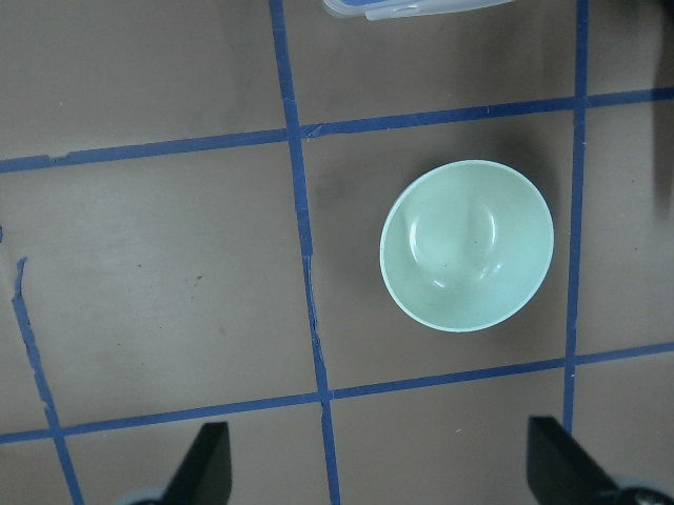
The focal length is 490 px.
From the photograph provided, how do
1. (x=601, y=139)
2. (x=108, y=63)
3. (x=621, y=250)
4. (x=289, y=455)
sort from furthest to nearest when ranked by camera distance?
(x=289, y=455) → (x=621, y=250) → (x=601, y=139) → (x=108, y=63)

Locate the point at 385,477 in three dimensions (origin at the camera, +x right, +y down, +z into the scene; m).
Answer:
(0.046, 0.222, 0.484)

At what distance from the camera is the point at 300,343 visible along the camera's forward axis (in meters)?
0.435

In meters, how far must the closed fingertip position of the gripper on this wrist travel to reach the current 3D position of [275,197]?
0.266

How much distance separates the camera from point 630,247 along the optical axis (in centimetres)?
43.8

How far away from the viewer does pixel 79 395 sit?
43.1 cm

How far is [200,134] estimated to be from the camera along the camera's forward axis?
379 mm

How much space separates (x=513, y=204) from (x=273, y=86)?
208 millimetres

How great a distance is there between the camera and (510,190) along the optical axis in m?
0.379

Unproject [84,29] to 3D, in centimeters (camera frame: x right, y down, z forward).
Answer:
(-18.4, -16.1, 35.2)

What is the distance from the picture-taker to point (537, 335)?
1.491ft

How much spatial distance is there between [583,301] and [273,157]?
1.009 feet

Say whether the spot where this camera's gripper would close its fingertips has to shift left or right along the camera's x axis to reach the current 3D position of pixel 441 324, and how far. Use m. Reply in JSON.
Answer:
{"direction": "right", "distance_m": 0.069}

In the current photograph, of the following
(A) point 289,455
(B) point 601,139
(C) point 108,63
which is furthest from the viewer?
(A) point 289,455

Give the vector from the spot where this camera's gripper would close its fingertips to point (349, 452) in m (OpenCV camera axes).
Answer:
(-0.002, 0.136, 0.312)

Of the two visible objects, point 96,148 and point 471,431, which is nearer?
point 96,148

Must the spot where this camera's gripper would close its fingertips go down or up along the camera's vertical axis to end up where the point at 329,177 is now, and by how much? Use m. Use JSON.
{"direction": "up", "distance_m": 0.119}

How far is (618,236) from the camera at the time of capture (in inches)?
17.06

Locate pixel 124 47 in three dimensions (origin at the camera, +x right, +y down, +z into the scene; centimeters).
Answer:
(-15.7, -15.0, 35.7)

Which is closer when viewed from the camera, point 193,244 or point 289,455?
point 193,244

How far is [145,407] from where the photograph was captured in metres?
0.440

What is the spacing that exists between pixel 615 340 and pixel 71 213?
19.43 inches

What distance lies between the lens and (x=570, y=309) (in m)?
0.450

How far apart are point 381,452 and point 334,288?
177 mm

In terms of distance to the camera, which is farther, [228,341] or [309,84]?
[228,341]

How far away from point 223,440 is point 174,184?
289 millimetres

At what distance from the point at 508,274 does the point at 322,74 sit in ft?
0.717
